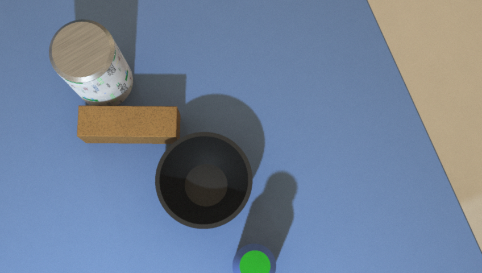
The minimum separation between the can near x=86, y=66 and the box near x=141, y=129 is 0.6 centimetres.
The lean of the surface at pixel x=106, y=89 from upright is 0°.
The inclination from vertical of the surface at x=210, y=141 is 14°.
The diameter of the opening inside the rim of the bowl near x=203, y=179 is 9.5 centimetres.
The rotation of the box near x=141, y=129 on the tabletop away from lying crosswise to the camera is 0°.
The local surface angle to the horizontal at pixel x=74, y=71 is 0°.
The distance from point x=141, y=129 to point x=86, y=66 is 10.1 centimetres.
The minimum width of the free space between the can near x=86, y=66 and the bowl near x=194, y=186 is 8.6 centimetres.
